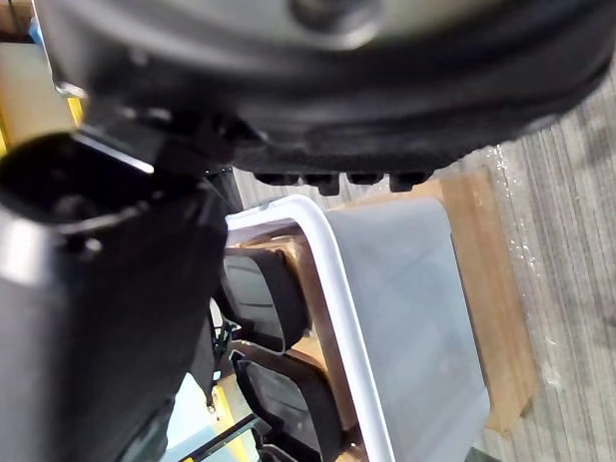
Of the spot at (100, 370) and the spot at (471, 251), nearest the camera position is the spot at (100, 370).
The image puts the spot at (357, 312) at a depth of 367 millimetres.
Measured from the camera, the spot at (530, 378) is 722 millimetres away.
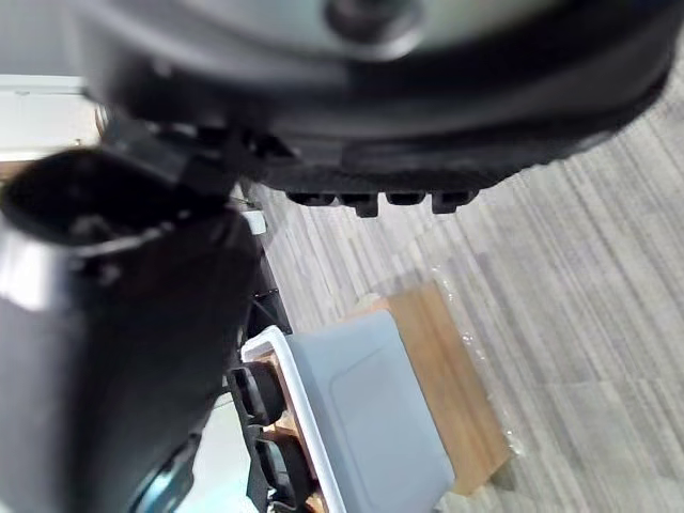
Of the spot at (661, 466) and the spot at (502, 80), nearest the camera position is the spot at (502, 80).
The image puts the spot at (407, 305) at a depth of 951 millimetres.
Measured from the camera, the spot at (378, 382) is 820 millimetres away.
